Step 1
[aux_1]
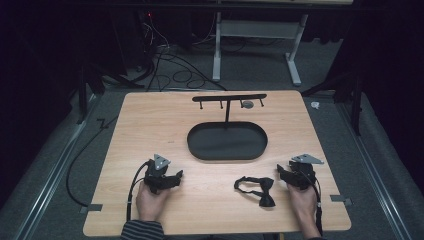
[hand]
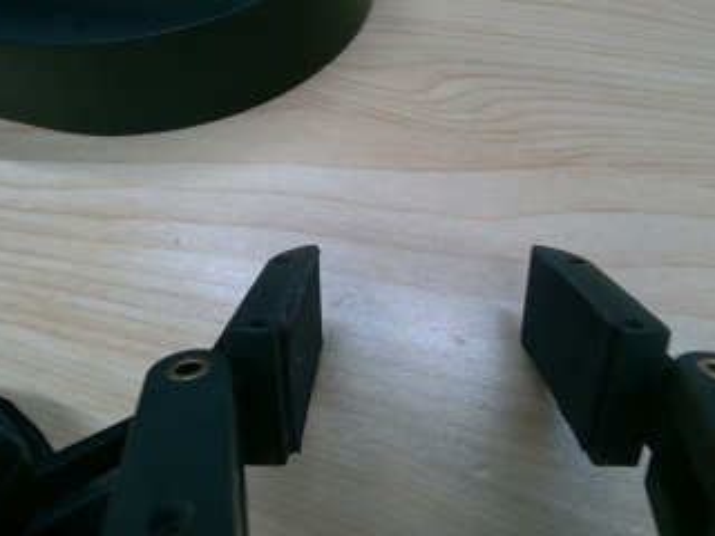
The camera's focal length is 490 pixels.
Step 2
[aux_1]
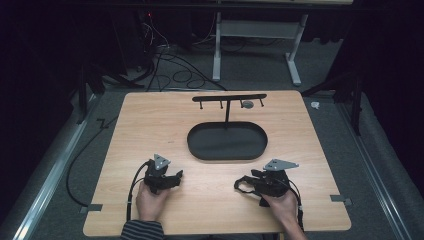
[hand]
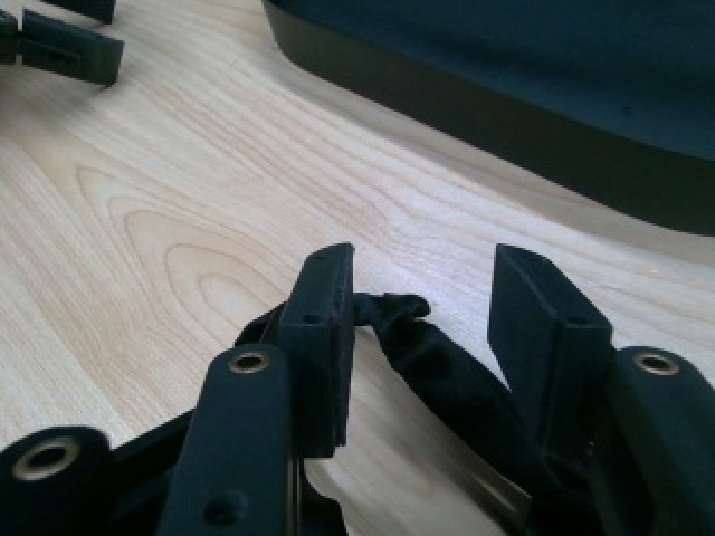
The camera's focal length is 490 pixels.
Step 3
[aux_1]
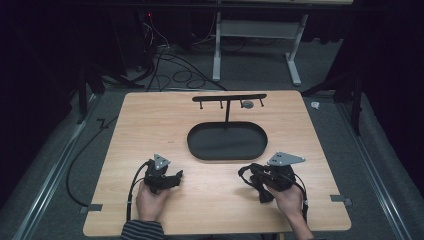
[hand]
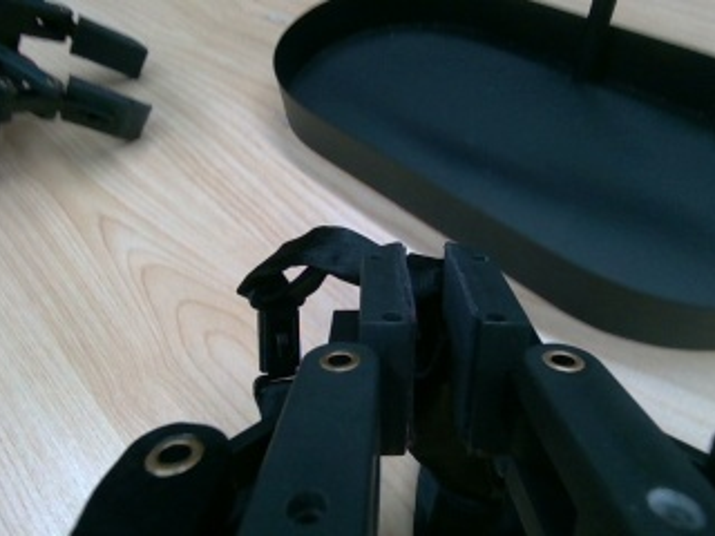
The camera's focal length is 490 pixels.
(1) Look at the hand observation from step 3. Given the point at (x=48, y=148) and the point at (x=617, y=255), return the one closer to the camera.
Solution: point at (x=617, y=255)
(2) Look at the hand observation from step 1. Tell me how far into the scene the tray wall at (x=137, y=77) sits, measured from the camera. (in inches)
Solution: 5
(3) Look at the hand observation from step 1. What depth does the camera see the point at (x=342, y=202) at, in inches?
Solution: 5
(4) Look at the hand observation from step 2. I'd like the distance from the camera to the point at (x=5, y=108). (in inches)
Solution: 10
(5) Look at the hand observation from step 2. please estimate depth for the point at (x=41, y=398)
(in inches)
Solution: 6
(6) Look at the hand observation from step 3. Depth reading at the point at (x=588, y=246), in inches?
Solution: 8
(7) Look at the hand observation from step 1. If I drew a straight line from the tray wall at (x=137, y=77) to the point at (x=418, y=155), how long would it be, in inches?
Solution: 3
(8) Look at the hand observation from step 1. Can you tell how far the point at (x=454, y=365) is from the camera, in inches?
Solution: 4
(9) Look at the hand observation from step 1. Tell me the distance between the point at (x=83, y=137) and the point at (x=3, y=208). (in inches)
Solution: 1
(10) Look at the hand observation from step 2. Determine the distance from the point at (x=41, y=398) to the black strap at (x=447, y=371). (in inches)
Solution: 5
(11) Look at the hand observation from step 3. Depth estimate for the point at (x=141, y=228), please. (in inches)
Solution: 9
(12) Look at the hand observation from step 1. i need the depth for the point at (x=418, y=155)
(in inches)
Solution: 5
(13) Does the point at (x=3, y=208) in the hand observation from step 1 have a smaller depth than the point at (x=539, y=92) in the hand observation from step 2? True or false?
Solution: True
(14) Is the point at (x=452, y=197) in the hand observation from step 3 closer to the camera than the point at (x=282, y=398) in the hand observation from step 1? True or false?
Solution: False
